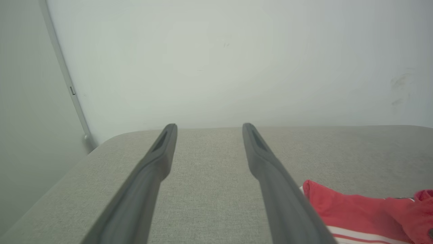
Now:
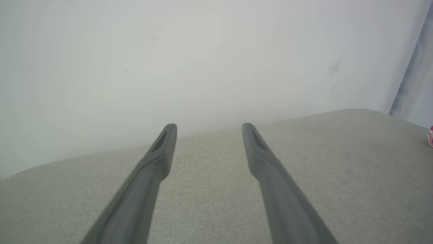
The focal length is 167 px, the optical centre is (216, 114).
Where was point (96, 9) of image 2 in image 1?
[187, 23]
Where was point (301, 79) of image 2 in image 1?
[358, 90]
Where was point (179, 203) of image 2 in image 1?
[241, 165]
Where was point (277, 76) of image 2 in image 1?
[332, 85]
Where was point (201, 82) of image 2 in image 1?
[259, 84]
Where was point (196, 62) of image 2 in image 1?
[257, 67]
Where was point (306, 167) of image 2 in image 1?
[348, 161]
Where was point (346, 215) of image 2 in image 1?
[377, 197]
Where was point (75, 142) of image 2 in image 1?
[155, 121]
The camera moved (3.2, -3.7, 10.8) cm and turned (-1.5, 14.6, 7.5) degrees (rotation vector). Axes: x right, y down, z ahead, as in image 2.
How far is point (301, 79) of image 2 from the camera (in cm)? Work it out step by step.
In image 1: (358, 90)
Lens distortion: too large to triangulate
Depth: about 69.2 cm
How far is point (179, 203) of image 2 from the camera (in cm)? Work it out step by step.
In image 1: (241, 165)
Lens distortion: small
Corrected for the turn = (241, 165) rotated by (1.5, -14.6, -7.5) degrees = (204, 159)
Disparity in y = 159 - 203 = -44 px
Pixels from centre = 159 - 114 = 45 px
Depth = (focal length * move down - pixels from centre * move ahead) / disparity = (167 * (-3.7) - 45 * 10.8) / (-44) = (-617.9 - 486) / (-44) = -1103.9 / (-44) = 25.1 cm
